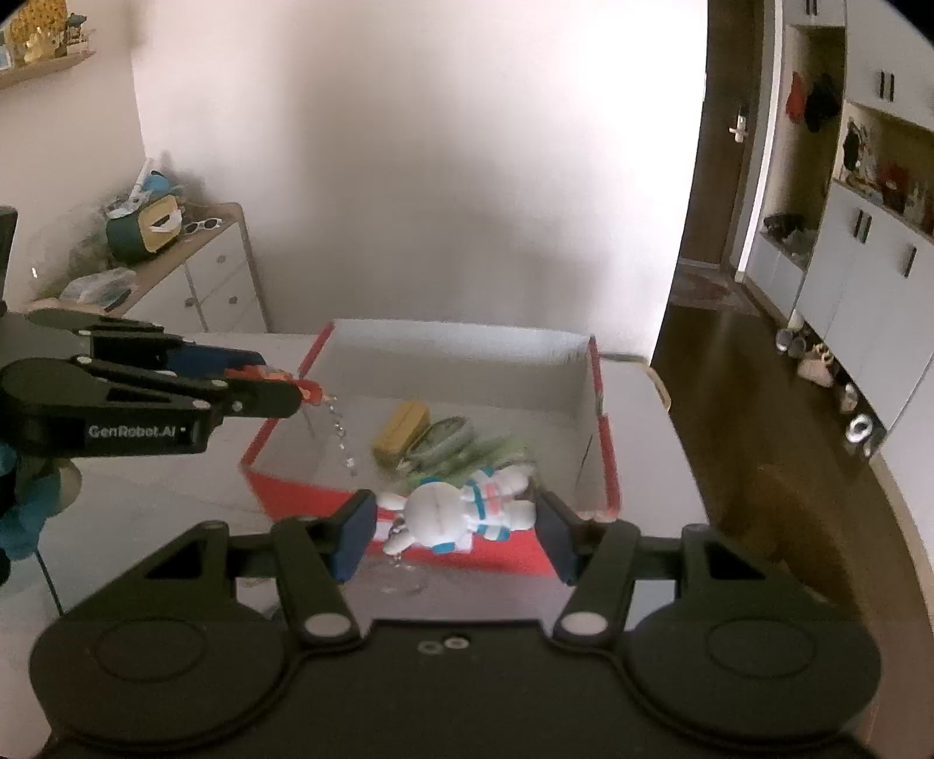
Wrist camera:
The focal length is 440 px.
How wide does the hand have to open to take the yellow block?
Roughly 3.6 cm.
How far are the yellow block at (401,428) and the low white dresser at (193,274) from each other?
Roughly 83.8 cm.
Tell me how far into the scene the yellow block sits, measured from the camera.
Roughly 41.6 cm.
what length is the yellow block
Roughly 7.9 cm.
